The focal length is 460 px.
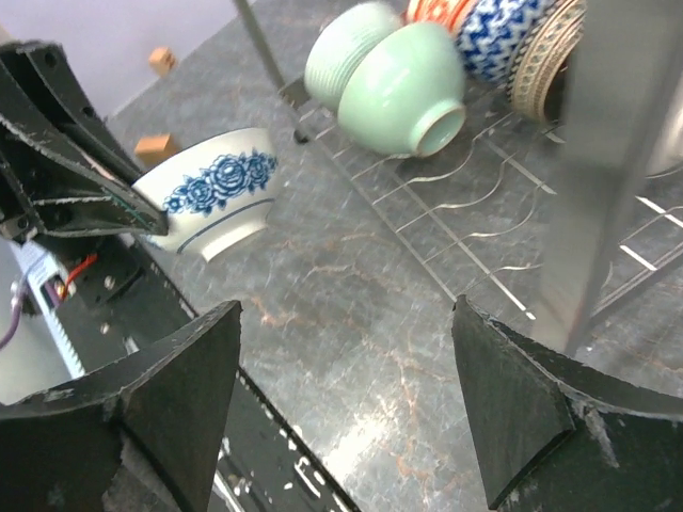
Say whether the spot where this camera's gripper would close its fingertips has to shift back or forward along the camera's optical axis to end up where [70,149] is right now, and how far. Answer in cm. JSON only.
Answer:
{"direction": "forward", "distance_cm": 10.7}

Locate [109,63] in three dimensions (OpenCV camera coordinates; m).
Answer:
(-0.370, -0.308, 0.740)

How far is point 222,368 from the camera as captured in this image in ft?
0.412

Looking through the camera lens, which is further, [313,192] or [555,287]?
[313,192]

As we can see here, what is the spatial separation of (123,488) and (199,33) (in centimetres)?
87.0

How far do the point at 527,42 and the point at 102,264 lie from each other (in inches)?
18.75

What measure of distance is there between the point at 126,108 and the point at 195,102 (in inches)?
5.34

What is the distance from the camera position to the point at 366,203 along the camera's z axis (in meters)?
0.461

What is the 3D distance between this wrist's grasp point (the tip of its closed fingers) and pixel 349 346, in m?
0.242

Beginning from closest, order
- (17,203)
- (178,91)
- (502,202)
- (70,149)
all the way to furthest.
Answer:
1. (70,149)
2. (17,203)
3. (502,202)
4. (178,91)

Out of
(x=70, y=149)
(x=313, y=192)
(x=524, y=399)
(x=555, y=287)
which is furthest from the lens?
(x=313, y=192)

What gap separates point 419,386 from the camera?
0.349 metres

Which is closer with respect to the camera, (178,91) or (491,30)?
(491,30)

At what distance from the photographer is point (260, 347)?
0.412 meters

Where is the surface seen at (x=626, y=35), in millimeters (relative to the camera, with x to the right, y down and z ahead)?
(53, -41, 84)

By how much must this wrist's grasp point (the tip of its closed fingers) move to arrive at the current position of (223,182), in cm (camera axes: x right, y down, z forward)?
(-7.1, -6.0, 12.4)

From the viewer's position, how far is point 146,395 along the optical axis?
0.080 meters

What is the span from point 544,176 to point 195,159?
30.4 cm

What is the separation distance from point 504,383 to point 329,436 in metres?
0.281

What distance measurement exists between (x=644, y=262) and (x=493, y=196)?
0.132m

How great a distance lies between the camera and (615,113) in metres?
0.096

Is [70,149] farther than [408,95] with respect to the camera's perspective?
No

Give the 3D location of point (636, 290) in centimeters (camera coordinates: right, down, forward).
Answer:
(21.9, 2.6, 33.5)

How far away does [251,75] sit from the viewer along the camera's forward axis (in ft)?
2.133

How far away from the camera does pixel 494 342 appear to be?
4.06 inches

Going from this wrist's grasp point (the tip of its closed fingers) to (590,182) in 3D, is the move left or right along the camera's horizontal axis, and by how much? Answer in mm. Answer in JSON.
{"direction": "right", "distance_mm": 62}

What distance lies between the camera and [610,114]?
97 mm
